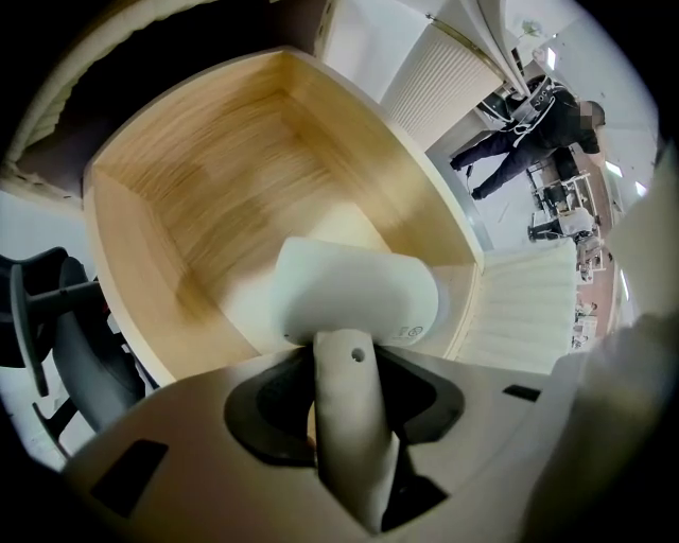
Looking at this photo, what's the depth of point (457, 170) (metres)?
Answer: About 1.092 metres
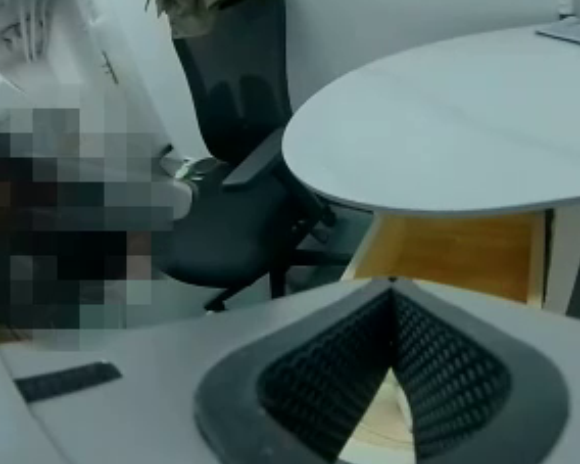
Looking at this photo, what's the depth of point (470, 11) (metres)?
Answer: About 0.495 metres
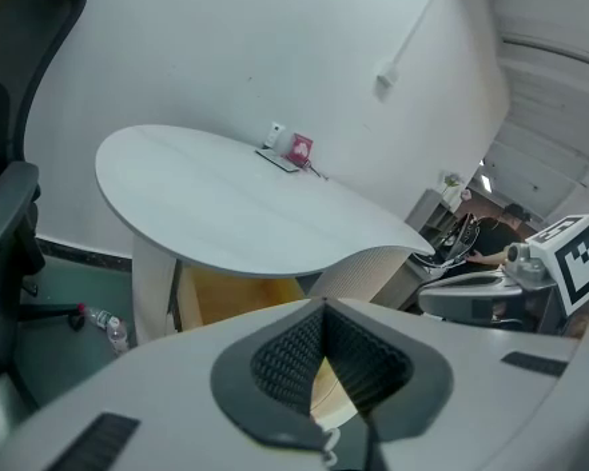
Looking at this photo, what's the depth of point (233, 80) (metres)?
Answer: About 0.539 metres
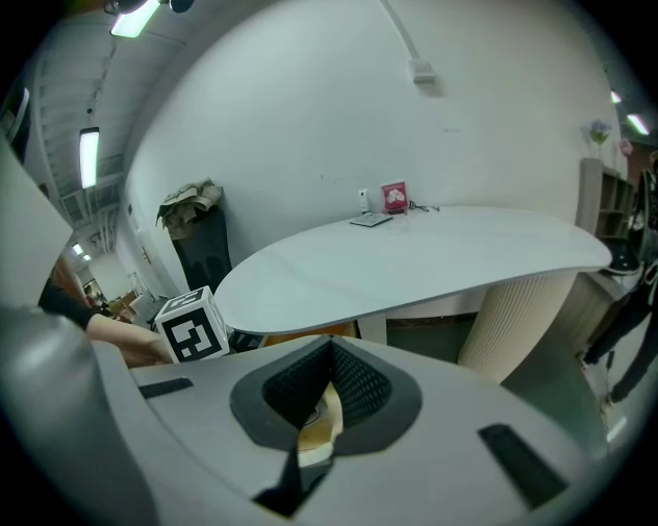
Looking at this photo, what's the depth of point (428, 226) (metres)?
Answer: About 0.405 metres
